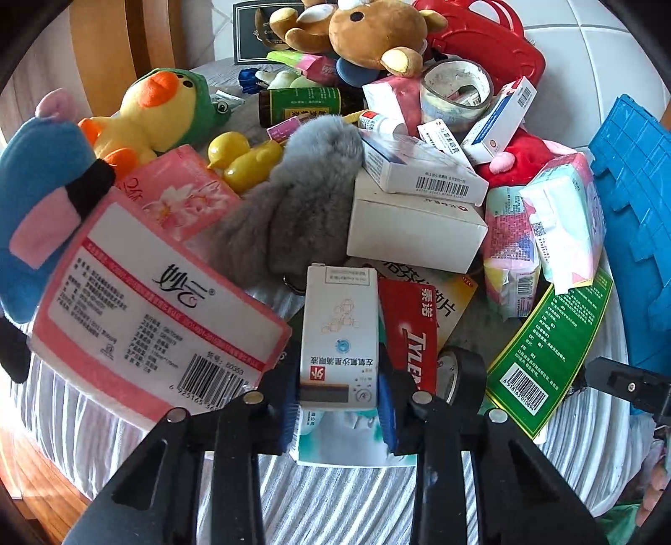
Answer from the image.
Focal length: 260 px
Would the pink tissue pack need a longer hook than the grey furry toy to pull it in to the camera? no
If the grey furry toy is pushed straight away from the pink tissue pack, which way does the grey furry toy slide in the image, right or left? right
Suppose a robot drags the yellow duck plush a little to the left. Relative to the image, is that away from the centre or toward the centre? away from the centre
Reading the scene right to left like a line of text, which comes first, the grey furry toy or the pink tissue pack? the grey furry toy
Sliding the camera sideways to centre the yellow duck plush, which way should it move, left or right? left
